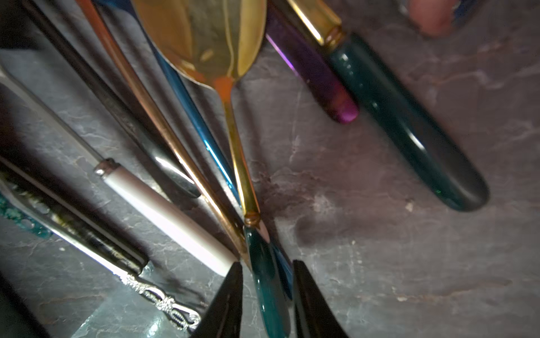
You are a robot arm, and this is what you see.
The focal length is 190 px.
<question>Compared with the jaws, is the gold-bowled spoon at pixel x=241, y=164 on the left or the right?</question>
<answer>left</answer>
<question>Give the vertical distance between the gripper's pointing direction and the gold-bowled spoon at pixel x=241, y=164 in the hand-mounted camera view. (in m) Use signs: + is up.</question>
<answer>0.053</answer>
<question>Along the gripper's forward direction, how far do the fingertips have left to the gold-bowled spoon at pixel x=241, y=164 (m)?</question>
<answer>0.008</answer>
